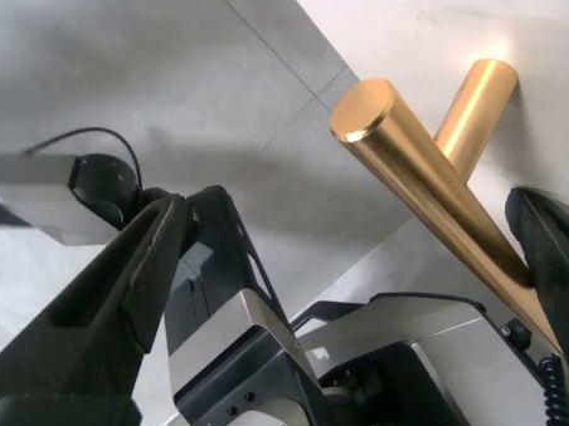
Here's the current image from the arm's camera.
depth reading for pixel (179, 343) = 49.0 centimetres.
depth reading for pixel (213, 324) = 46.8 centimetres.
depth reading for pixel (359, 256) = 97.8 centimetres.
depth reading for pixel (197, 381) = 44.8 centimetres.
